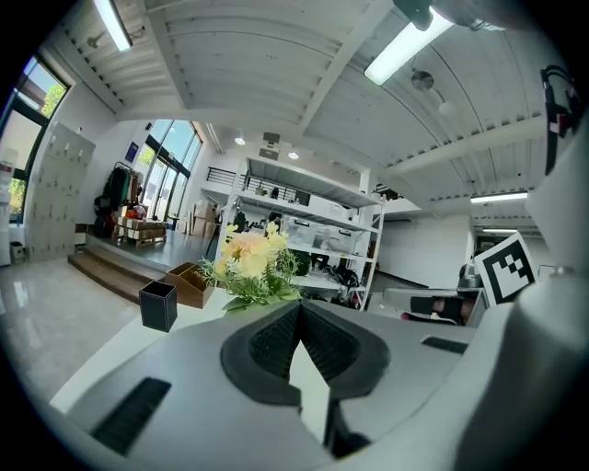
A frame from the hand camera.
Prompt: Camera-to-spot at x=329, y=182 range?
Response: about 1.56 m

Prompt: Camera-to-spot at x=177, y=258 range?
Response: about 1.97 m

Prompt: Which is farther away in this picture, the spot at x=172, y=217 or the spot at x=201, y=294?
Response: the spot at x=172, y=217

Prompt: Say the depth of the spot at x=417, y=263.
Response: about 4.11 m

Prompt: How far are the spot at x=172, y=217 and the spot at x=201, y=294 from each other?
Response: about 5.80 m

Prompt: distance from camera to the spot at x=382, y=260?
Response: about 5.62 m

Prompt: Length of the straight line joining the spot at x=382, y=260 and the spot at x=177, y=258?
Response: about 7.01 m

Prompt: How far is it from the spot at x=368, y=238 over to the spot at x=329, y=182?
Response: about 1.22 m

